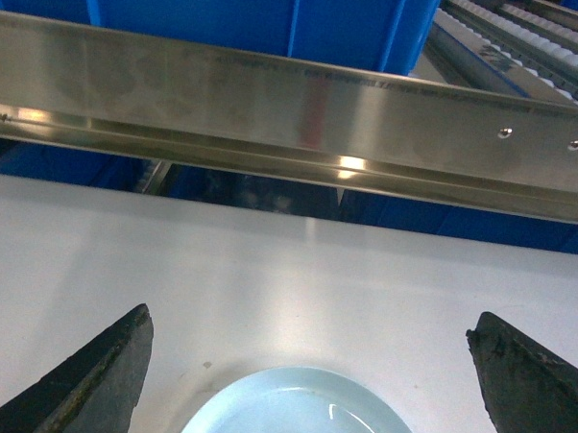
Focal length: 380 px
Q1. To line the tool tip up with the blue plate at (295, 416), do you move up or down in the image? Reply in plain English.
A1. Move the hand down.

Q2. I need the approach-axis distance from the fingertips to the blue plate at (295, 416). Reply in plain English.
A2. 9.5cm from the fingertips.

